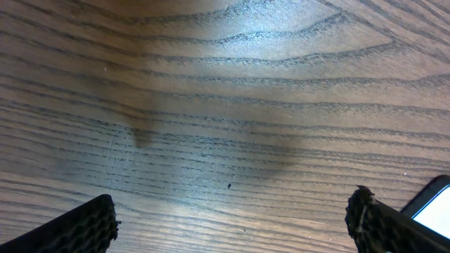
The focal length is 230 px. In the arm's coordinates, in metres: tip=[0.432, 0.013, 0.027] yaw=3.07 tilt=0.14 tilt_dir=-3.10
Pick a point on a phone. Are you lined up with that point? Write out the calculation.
Phone: at (427, 208)
Spot straight below the gripper: (215, 162)
Offset right in the image ≈ 0.149 m
Offset up in the image ≈ -0.045 m
Image right, in the arm's axes = (cos(yaw), sin(yaw)) = (cos(3.07), sin(3.07)) = (-0.997, 0.072)
Image up, in the arm's axes = (-sin(yaw), cos(yaw)) = (-0.072, -0.997)
Move = offset right × image right + offset up × image up = 0.149 × (-0.997, 0.072) + (-0.045) × (-0.072, -0.997) = (-0.145, 0.056) m
New position = tip + move = (0.432, 0.013) + (-0.145, 0.056) = (0.287, 0.069) m
Length of the move = √((-0.145)² + 0.056²) = 0.155 m
Lined up (within 0.02 m)? 0.155 ≥ 0.02, so no
